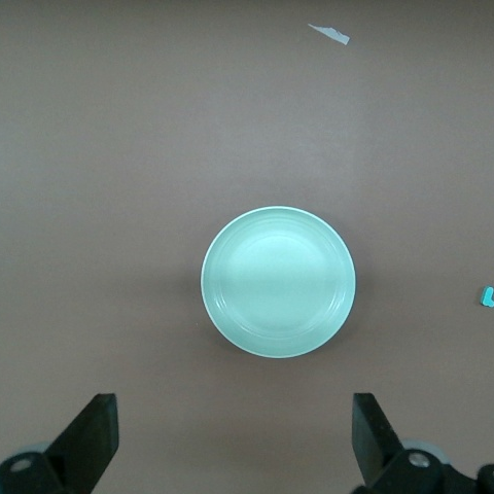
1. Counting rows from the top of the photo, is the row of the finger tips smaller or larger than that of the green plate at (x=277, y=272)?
Larger.
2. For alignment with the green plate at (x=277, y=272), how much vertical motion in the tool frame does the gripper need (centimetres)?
0.3 cm up.
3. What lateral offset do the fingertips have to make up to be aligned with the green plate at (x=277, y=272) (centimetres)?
3.1 cm right.
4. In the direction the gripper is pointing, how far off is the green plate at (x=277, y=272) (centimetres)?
About 36.6 cm.
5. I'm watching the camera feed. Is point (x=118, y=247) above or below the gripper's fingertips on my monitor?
Above.
